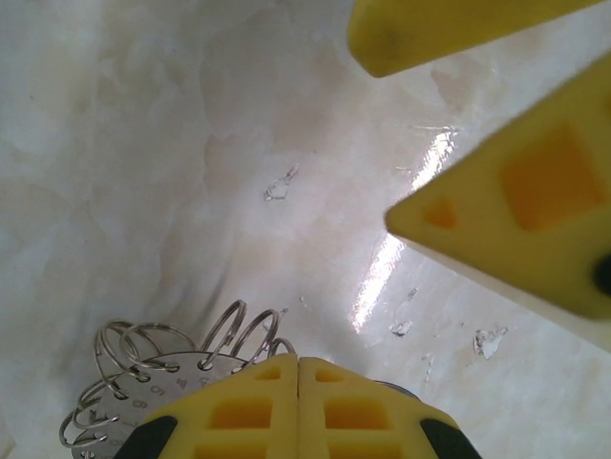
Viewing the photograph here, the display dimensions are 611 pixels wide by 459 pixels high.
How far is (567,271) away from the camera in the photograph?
0.041 m

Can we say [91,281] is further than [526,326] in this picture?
No

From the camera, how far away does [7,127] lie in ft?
0.417

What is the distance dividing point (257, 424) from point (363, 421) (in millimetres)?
20

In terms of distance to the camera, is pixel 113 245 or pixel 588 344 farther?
pixel 588 344

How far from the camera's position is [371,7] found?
0.279 feet

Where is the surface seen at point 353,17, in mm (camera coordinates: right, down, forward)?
(11, -49, 92)

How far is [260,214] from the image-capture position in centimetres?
14.8

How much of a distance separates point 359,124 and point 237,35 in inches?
2.12

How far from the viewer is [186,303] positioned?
0.147 m

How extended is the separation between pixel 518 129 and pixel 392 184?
0.109 meters

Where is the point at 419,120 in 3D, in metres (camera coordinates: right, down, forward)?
(0.044, -0.042, 0.155)

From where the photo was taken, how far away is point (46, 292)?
13.7 cm

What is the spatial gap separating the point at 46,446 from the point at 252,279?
3.94 inches

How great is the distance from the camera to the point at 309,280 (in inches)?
6.11

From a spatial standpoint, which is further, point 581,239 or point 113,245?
point 113,245

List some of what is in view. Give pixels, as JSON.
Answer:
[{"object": "keyring", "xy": [142, 375]}]

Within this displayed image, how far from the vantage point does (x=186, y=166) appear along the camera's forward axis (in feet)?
0.460
